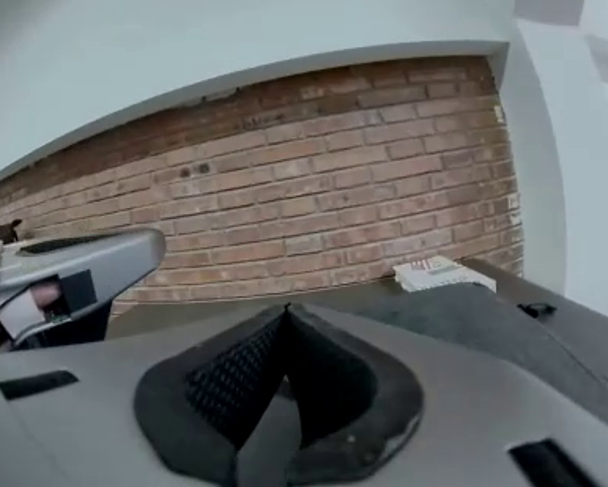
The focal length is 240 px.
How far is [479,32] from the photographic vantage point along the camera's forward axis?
17.53 inches

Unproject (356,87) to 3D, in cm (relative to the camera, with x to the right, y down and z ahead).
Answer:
(17.1, -46.8, 61.7)

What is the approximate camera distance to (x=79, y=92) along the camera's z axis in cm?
50.5

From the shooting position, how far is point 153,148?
2.222ft

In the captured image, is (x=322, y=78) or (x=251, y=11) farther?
(x=322, y=78)

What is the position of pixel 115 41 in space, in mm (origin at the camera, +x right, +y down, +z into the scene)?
(-634, -637, 465)

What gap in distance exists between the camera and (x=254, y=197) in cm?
70.7

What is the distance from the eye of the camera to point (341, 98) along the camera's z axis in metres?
0.63

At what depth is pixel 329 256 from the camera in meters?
0.74

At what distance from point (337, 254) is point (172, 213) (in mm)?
557

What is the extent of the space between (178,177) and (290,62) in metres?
0.51

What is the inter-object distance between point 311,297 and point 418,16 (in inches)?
34.74

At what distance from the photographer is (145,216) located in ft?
2.40

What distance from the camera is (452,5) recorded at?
1.407ft

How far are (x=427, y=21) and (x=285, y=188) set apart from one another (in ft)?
2.16

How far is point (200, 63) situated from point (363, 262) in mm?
751

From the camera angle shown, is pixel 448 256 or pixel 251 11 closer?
pixel 251 11

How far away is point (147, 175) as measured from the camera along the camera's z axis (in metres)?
0.70

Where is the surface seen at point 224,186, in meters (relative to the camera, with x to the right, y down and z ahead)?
(-0.250, -0.172, 0.702)

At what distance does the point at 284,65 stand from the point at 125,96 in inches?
19.58
